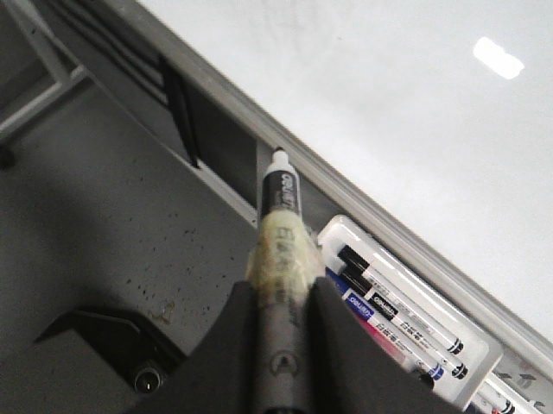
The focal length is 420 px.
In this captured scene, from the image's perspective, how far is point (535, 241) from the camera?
0.243 metres

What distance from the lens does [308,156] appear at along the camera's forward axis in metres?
0.300

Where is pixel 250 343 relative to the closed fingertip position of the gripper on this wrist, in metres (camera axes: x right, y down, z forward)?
(-0.007, -0.001, -0.027)

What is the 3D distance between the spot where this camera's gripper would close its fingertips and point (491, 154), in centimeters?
18.0

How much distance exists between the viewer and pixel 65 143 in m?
1.223

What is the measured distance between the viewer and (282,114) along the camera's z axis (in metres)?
0.301

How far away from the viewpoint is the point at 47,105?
123.6 cm

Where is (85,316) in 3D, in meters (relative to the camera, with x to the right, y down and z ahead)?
(-0.427, 0.259, 0.935)

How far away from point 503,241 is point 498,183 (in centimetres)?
3.6

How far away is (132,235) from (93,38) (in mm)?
657

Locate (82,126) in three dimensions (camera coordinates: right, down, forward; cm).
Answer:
(-57.6, -21.0, 124.4)

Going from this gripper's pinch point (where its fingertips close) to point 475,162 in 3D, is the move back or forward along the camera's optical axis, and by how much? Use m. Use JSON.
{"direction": "forward", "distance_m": 0.129}

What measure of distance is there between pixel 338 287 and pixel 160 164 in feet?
2.972

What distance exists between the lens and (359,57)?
0.262 meters

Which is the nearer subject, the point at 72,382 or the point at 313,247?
the point at 313,247

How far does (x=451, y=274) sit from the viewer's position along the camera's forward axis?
0.275 m

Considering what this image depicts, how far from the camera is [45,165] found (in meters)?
1.199

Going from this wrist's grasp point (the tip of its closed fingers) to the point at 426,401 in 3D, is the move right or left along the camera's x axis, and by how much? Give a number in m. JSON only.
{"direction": "right", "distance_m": 0.021}

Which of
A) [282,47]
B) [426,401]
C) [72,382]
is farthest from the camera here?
[72,382]

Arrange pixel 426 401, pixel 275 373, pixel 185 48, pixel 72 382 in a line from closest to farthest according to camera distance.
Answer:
pixel 426 401
pixel 275 373
pixel 185 48
pixel 72 382

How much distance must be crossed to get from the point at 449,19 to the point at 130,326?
0.903 metres

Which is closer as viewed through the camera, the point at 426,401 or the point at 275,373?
the point at 426,401

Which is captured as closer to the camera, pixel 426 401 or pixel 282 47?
pixel 426 401

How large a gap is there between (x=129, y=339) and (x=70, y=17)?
25.49 inches

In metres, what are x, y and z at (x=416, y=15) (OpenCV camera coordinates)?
(0.076, -0.102, 0.238)

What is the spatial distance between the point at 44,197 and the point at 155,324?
18.62 inches

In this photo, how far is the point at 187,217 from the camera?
1158 mm
